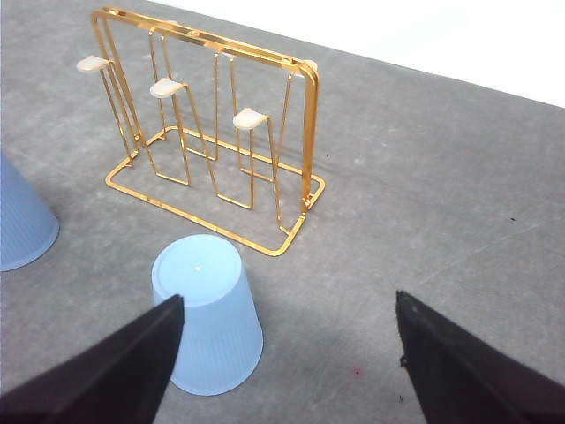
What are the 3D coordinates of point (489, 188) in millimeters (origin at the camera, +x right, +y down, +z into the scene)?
(239, -27, 481)

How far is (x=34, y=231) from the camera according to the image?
37.9cm

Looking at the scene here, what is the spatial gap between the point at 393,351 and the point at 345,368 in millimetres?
45

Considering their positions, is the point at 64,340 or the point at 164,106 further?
the point at 164,106

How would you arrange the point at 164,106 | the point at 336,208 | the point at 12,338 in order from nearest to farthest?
the point at 12,338, the point at 336,208, the point at 164,106

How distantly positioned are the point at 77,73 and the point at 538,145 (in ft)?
2.237

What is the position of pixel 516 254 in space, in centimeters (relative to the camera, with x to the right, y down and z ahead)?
(23.3, 4.5, 41.3)

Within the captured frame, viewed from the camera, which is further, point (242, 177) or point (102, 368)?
point (242, 177)

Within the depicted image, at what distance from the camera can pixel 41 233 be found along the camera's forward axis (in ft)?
1.267

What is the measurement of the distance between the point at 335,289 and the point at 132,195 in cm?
24.6

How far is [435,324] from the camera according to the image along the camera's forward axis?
10.2 cm

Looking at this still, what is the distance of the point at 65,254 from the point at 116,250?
0.048 m

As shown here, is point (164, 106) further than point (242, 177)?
Yes

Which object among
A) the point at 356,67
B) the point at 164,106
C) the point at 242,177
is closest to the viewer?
the point at 242,177

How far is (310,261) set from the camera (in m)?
0.397

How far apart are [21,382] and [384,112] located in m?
0.522

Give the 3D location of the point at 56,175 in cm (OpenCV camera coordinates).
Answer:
(-27.2, -4.1, 46.6)

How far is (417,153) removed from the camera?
52.2cm

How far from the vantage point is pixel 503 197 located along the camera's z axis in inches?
18.55

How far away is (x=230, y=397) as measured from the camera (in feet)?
1.005

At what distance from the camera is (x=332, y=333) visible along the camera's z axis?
346 millimetres

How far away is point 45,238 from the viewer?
15.39 inches

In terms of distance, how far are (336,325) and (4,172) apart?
31.6 centimetres
